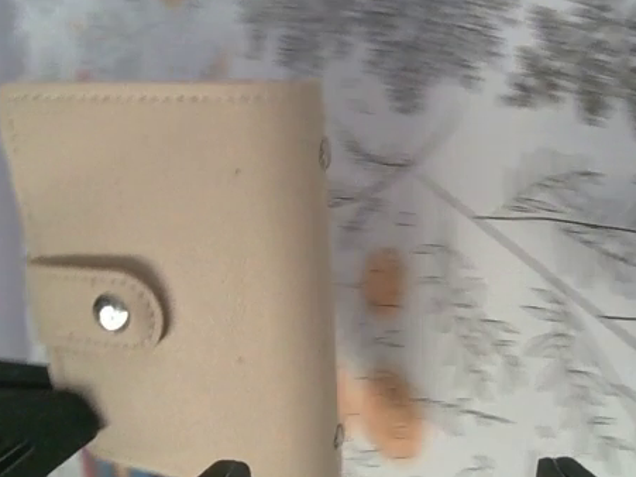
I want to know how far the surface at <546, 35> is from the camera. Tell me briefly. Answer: 12.7 centimeters.
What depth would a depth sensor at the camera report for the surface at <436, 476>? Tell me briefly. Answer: Roughly 16.0 centimeters.
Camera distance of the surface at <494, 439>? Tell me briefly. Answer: 14.2 centimeters, roughly.
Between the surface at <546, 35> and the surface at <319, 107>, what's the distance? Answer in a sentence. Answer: My estimate is 5.1 centimeters.
